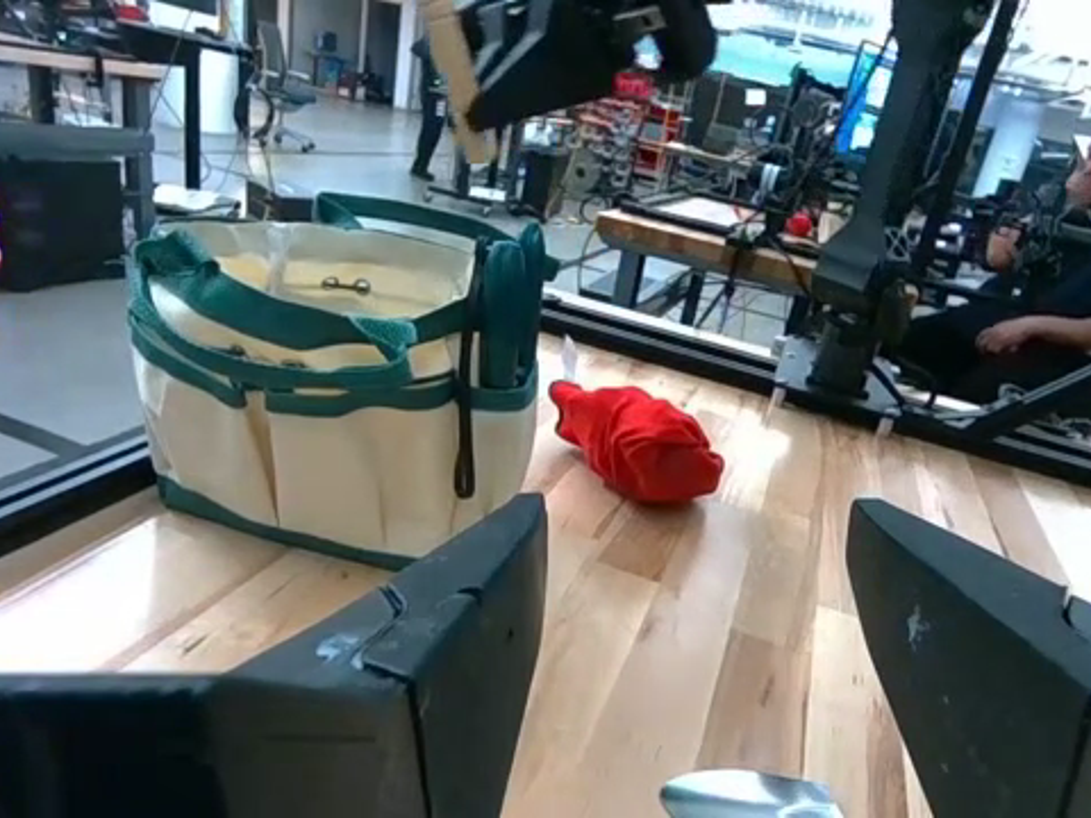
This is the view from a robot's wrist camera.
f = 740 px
narrower than 300 mm, the bag at (339, 376)? True or false? Answer: True.
What distance separates the bag at (339, 376) from the camera? Answer: 314 mm, roughly.
